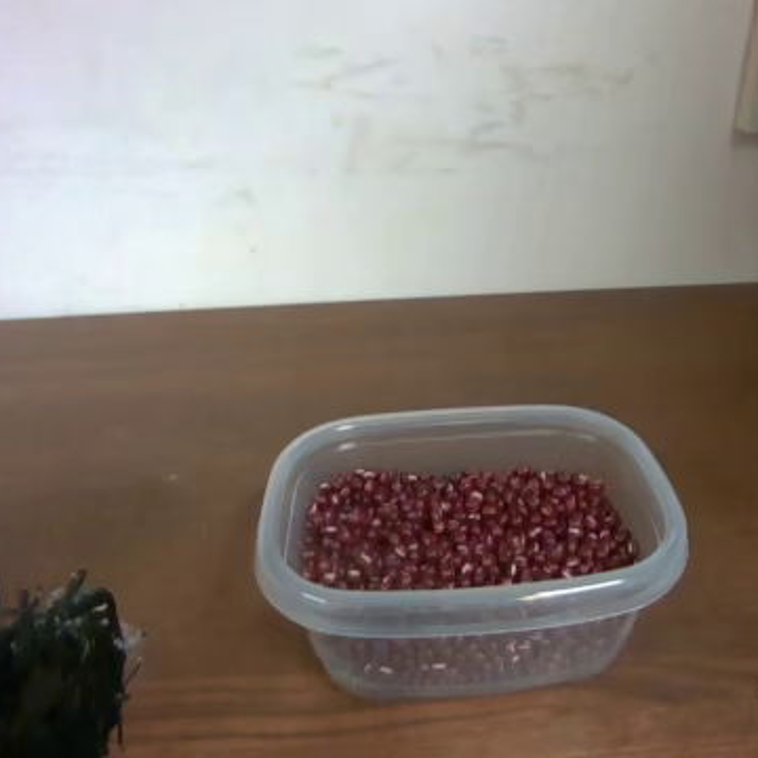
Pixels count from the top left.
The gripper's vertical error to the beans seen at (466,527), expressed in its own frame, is 11 centimetres down.
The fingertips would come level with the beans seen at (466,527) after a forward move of 17 centimetres.
